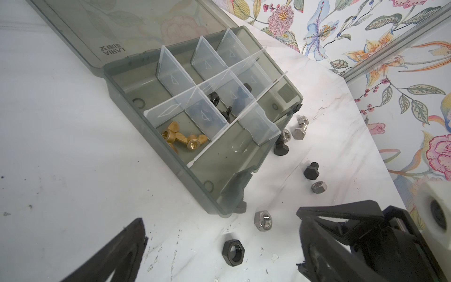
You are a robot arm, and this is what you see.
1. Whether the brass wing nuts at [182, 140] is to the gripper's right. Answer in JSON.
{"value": false}
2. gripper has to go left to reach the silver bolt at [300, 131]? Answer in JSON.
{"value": false}
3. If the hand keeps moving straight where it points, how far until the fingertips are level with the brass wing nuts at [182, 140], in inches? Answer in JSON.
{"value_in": 4.8}
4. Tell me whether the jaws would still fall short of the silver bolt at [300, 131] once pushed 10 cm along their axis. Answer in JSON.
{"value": true}
